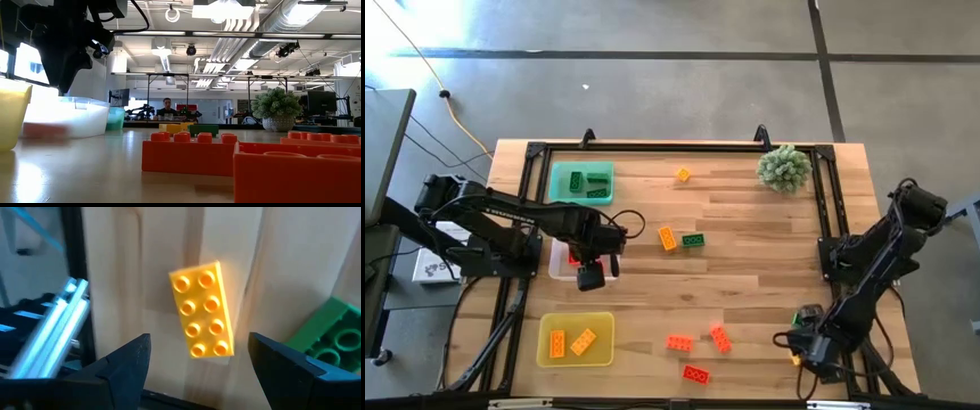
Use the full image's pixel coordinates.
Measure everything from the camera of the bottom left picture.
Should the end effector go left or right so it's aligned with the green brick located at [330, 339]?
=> Right.
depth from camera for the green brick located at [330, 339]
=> 10.7 cm.
